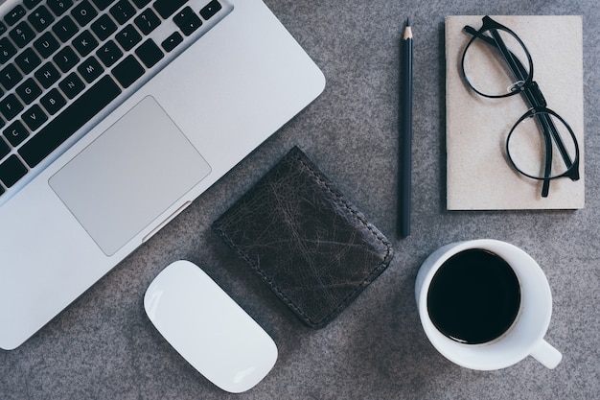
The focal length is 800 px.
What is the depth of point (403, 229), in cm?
62.1
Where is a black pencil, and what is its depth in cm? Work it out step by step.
Pixel: (405, 134)
Edge pixels: (403, 236), (409, 17)
Apparent span = √((409 - 403)² + (236 - 17)²) = 219 px
Real span ≈ 16.9 cm
Depth = focal length × real span / apparent span = 800 × 16.9 / 219 = 61.7 cm
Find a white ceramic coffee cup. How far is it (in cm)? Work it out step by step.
Pixel: (519, 331)
Edge pixels: (423, 264), (561, 356)
Apparent span = √((561 - 423)² + (356 - 264)²) = 166 px
Real span ≈ 11.6 cm
Depth = focal length × real span / apparent span = 800 × 11.6 / 166 = 55.9 cm
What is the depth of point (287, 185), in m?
0.610
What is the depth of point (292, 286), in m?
0.610
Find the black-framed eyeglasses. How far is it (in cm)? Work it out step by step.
Pixel: (540, 123)
Edge pixels: (471, 27), (561, 176)
Apparent span = √((561 - 471)² + (176 - 27)²) = 174 px
Real span ≈ 13.5 cm
Depth = focal length × real span / apparent span = 800 × 13.5 / 174 = 62.1 cm
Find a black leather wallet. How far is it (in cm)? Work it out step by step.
Pixel: (305, 239)
Edge pixels: (253, 187), (358, 293)
Apparent span = √((358 - 253)² + (293 - 187)²) = 149 px
Real span ≈ 11.3 cm
Depth = focal length × real span / apparent span = 800 × 11.3 / 149 = 60.7 cm
